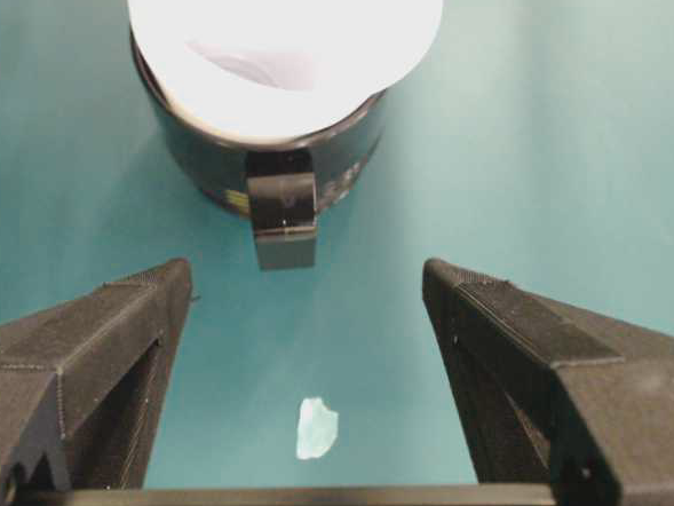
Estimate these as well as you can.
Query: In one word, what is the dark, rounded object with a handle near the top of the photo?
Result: Mug
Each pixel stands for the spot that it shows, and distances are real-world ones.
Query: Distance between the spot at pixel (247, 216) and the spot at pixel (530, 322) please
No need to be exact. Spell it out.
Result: Thirteen centimetres
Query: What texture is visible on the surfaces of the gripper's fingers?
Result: Fine, ribbed lines
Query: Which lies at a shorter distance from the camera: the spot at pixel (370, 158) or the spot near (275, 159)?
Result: The spot near (275, 159)
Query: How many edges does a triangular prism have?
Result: Nine edges
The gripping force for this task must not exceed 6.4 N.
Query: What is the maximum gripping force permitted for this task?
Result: 6.4 N
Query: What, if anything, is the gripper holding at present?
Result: The gripper is not holding anything.
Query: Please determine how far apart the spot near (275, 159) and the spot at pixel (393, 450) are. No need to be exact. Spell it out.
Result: Ten centimetres
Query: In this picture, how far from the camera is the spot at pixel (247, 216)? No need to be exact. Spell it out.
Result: Twenty-three centimetres
